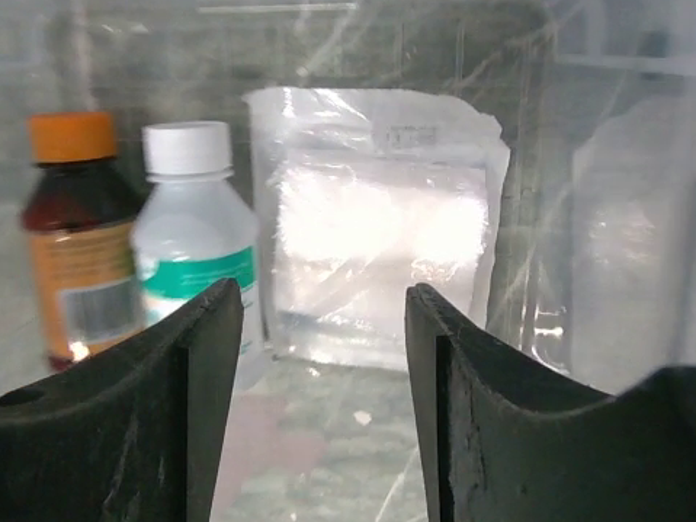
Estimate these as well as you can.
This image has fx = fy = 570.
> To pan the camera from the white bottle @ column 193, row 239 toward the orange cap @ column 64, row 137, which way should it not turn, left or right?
right
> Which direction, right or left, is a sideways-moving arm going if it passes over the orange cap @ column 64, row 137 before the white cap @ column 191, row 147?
right
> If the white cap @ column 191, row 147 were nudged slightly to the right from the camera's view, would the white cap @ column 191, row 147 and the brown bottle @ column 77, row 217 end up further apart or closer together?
further apart
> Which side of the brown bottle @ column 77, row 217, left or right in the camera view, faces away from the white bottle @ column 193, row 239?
left
